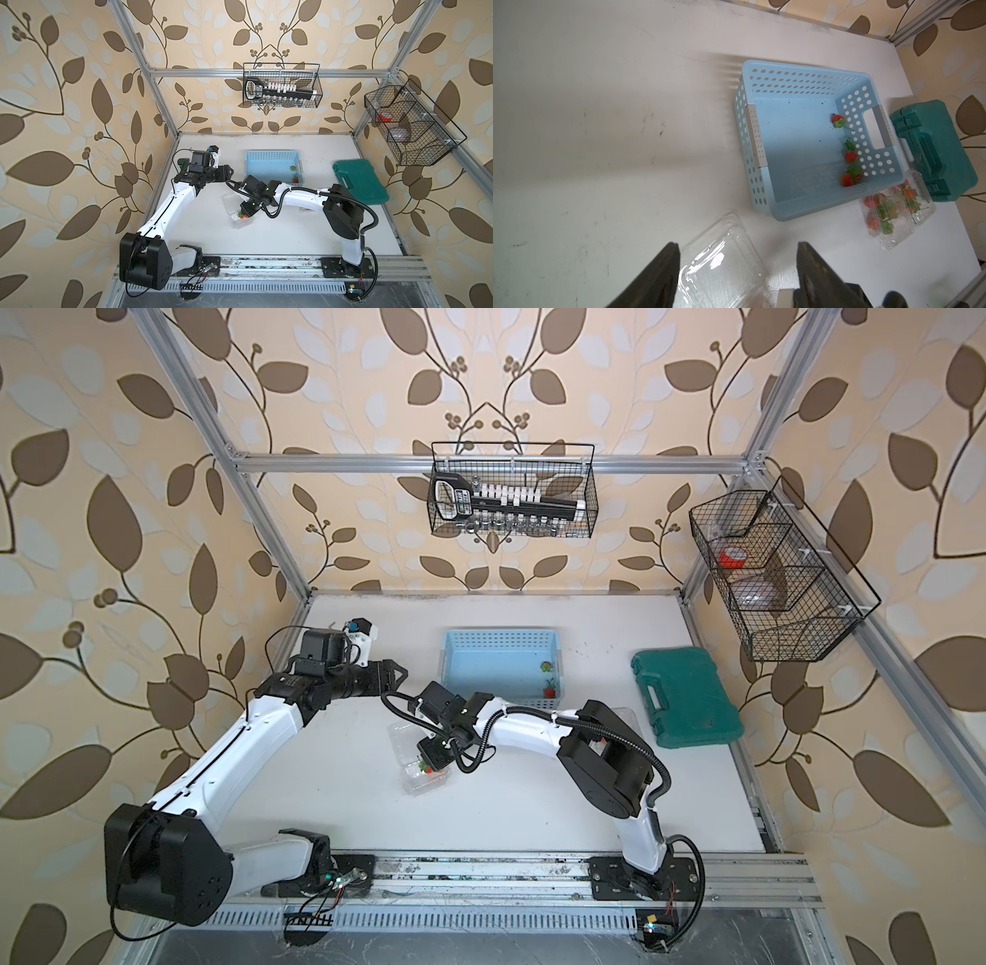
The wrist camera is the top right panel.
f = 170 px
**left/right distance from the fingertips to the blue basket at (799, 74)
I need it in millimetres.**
106 mm right

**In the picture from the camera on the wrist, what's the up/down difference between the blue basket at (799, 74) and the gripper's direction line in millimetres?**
67 mm up

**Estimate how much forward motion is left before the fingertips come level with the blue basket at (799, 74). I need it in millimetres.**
About 264 mm

